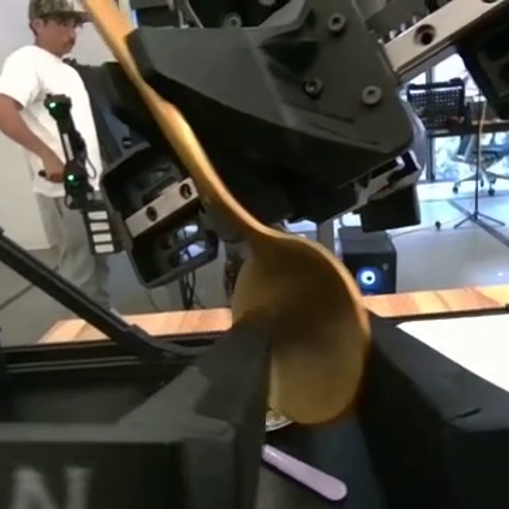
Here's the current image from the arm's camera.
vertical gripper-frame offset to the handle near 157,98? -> 52 mm up
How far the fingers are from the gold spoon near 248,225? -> 32 mm
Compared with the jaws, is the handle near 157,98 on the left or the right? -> left
